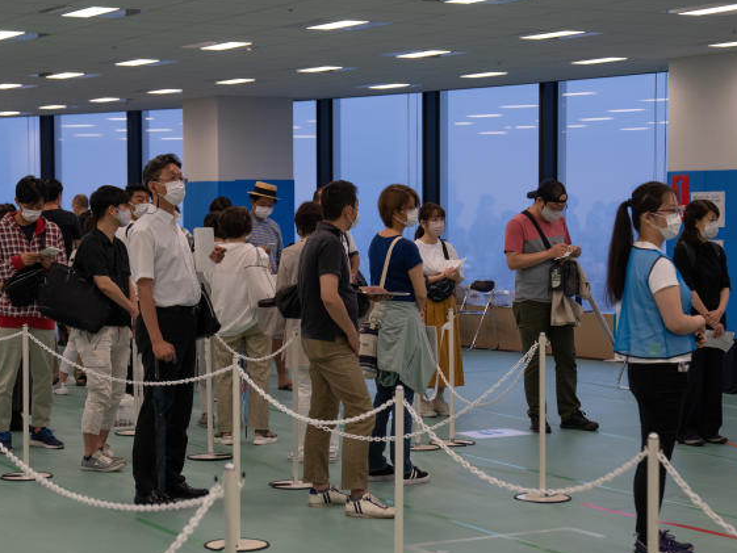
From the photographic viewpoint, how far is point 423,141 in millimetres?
19645

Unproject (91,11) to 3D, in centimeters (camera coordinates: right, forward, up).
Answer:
(-243, 1127, 232)

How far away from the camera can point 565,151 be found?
17.7m

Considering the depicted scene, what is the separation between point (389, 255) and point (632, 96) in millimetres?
10117

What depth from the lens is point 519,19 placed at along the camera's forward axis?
458 inches

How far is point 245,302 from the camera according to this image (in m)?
8.50

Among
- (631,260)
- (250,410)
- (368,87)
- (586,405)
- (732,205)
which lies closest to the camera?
(631,260)

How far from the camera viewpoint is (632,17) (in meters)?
11.6

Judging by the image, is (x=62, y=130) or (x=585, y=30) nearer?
(x=585, y=30)

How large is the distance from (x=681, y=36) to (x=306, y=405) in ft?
21.3

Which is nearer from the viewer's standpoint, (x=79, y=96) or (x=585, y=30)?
(x=585, y=30)

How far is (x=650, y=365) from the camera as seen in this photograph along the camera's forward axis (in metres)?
5.70

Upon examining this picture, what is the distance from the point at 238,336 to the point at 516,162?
10.2 m

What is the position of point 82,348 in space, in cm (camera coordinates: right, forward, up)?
(-179, 803, -45)

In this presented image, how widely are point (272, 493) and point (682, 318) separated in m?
2.85

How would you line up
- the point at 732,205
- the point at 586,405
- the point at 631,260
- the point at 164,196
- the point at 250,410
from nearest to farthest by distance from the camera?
the point at 631,260, the point at 164,196, the point at 250,410, the point at 586,405, the point at 732,205

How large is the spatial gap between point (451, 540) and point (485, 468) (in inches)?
76.7

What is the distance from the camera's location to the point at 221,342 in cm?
872

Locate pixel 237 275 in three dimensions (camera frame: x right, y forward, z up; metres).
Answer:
(-0.86, 8.40, 0.01)

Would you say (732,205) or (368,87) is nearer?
(732,205)

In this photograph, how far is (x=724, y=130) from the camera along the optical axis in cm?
1408

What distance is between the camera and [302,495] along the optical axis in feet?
24.2

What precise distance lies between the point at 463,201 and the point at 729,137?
569 centimetres
